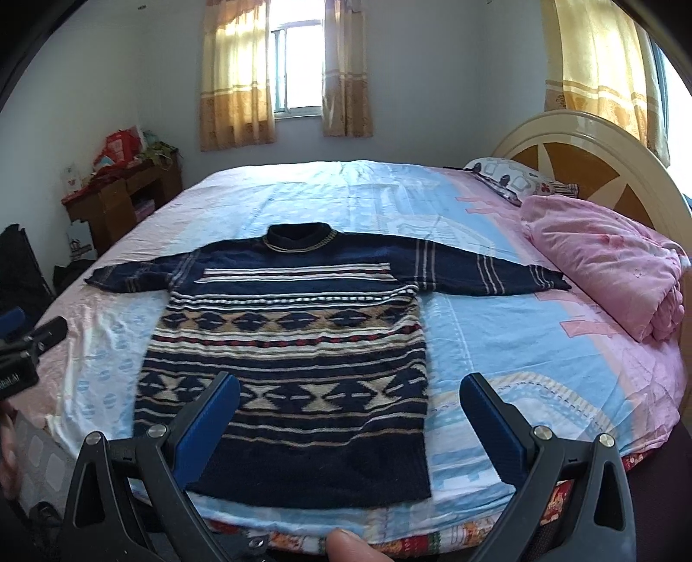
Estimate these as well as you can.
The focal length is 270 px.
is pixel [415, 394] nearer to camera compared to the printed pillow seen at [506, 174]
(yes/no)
Yes.
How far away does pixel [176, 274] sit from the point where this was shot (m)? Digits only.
0.511
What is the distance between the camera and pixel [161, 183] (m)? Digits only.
1.808
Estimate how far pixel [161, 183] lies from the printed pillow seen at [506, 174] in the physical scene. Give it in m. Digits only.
2.582
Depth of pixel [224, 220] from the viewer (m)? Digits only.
0.748
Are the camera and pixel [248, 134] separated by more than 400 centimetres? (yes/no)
No.
